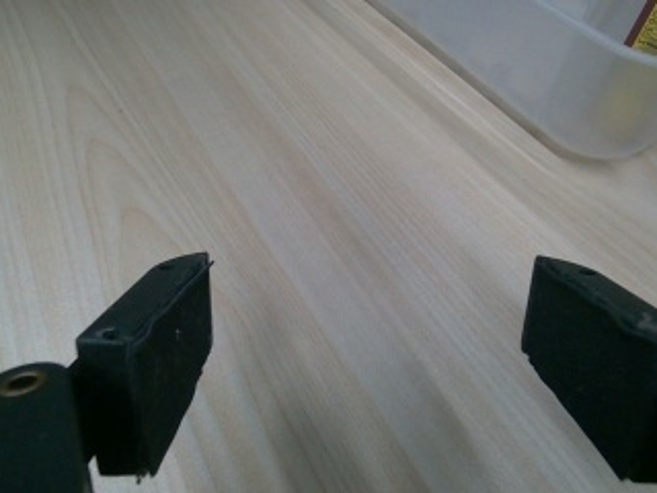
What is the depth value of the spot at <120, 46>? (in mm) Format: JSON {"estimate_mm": 221}
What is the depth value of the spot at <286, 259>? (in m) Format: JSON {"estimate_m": 0.154}
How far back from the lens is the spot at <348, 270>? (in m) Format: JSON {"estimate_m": 0.151}
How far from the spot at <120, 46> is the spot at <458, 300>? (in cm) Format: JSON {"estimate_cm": 20.2}
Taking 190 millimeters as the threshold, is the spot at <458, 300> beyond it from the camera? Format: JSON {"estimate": false}
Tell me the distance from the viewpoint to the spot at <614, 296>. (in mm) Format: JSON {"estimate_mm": 76}
